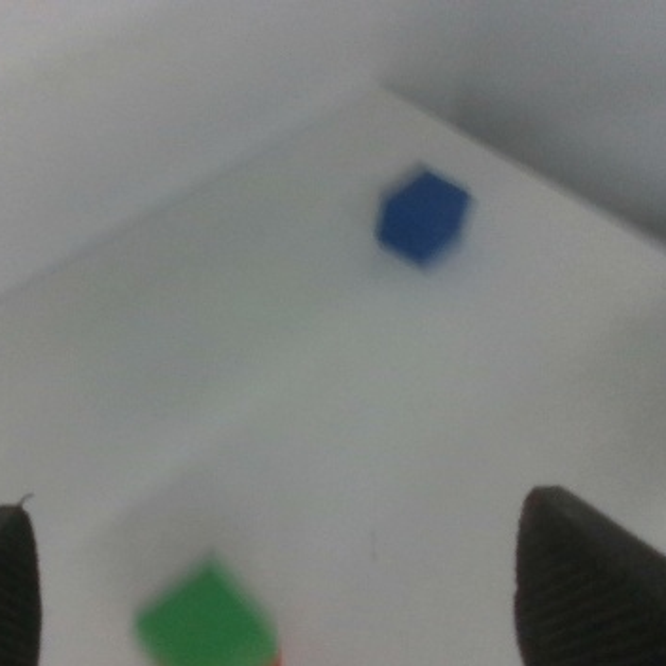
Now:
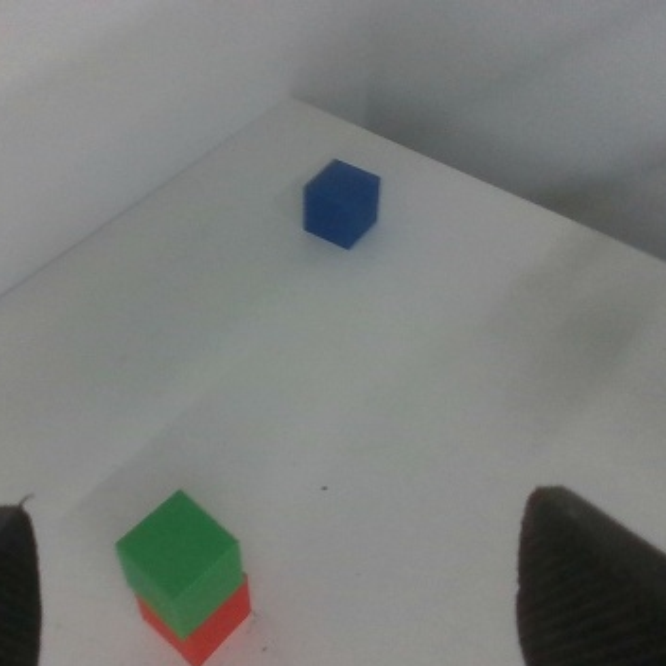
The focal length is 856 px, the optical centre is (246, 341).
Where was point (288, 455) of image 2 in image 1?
[336, 511]
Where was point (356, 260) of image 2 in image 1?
[432, 284]
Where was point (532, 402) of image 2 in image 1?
[626, 481]
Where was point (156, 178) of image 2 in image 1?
[214, 163]
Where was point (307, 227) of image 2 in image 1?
[379, 239]
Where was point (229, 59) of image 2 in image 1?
[311, 36]
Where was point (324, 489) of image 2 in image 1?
[375, 559]
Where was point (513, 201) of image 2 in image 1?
[619, 232]
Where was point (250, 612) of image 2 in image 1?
out of view
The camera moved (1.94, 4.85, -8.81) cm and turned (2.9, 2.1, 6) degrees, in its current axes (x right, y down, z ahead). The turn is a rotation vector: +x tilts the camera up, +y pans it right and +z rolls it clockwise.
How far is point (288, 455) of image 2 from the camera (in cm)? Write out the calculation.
In image 1: (336, 511)
Lens distortion: small
Without the rotation = (336, 511) rotated by (-2.9, -2.1, -6) degrees = (325, 547)
Disparity in y = 547 - 455 = 92 px
Pixels from centre = 547 - 341 = 206 px
Depth = (focal length * move down - pixels from centre * move ahead) / disparity = (856 * 4.85 - 206 * (-8.81)) / 92 = (4151.6 - (-1814.86)) / 92 = 5966.46 / 92 = 64.9 cm
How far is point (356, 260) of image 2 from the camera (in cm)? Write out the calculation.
In image 1: (432, 284)
Lens distortion: small
Without the rotation = (432, 284) rotated by (-2.9, -2.1, -6) degrees = (394, 310)
Disparity in y = 310 - 260 = 50 px
Pixels from centre = 310 - 341 = -31 px
Depth = (focal length * move down - pixels from centre * move ahead) / disparity = (856 * 4.85 - (-31) * (-8.81)) / 50 = (4151.6 - 273.11) / 50 = 3878.49 / 50 = 77.6 cm
